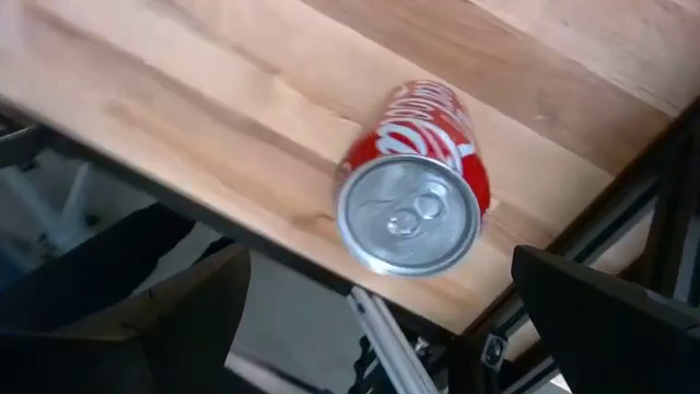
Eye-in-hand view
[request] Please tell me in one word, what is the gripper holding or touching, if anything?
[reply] Nothing
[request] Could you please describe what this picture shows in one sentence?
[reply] A red and silver soda can stands on a light wooden surface, seen from above, with the dark fingers of a gripper at the lower edges of the view.
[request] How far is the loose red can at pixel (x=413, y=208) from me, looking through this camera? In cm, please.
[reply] About 12.6 centimetres from the camera.
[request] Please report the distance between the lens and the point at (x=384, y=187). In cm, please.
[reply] About 12.5 centimetres from the camera.
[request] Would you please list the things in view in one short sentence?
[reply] There is a red soda can, a wooden tabletop, black gripper fingers and some metal framing.
